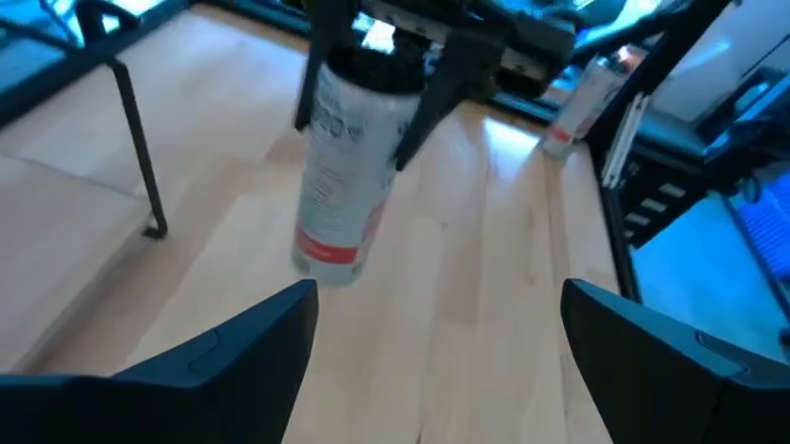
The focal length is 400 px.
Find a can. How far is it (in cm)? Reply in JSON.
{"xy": [368, 88], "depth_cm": 20.5}
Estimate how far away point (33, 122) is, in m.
0.419
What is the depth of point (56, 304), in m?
0.279
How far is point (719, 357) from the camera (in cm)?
6.3
